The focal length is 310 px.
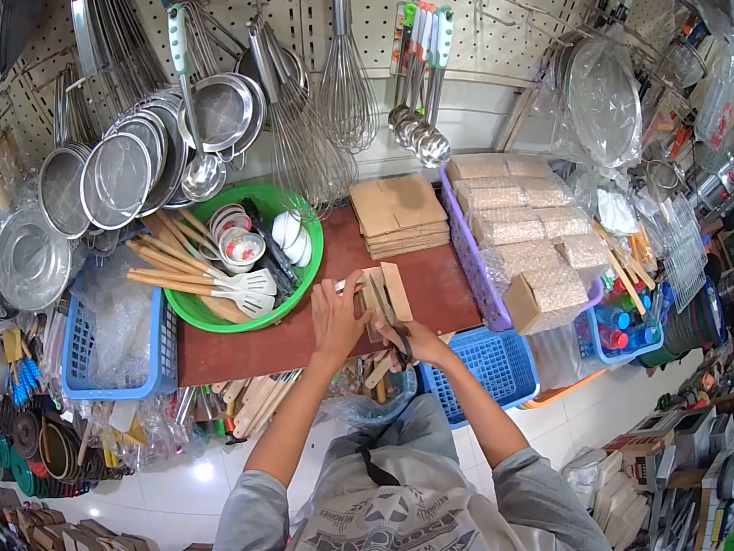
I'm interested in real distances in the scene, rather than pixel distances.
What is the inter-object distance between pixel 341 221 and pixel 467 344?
0.678 metres

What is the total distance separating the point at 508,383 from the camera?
1.068 meters

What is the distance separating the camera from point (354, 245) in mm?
754

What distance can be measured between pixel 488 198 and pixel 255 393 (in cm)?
88.1

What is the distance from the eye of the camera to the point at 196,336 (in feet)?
2.034

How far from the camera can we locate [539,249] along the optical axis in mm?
534

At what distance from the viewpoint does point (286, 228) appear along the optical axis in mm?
614

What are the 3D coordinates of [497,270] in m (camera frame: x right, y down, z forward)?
(0.236, -0.010, 0.524)

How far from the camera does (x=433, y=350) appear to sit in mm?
474

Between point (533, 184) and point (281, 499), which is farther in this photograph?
point (533, 184)

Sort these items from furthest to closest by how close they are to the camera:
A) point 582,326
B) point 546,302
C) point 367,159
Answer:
1. point 582,326
2. point 367,159
3. point 546,302

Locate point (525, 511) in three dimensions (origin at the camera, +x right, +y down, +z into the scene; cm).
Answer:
(18.6, 27.2, 24.2)

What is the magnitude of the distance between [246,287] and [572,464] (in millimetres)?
1665

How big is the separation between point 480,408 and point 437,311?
28.7 cm

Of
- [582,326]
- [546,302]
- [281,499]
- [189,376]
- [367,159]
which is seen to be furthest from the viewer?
[582,326]

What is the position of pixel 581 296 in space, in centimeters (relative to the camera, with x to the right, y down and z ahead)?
(38.0, 3.3, 44.9)

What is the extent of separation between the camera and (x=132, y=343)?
54.8 cm

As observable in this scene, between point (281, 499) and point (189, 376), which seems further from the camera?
point (189, 376)

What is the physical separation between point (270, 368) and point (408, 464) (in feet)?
1.121

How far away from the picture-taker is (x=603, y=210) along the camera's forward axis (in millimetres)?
738

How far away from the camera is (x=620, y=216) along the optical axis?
2.376 ft

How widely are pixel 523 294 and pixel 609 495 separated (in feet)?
4.560

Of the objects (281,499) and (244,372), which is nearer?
(281,499)
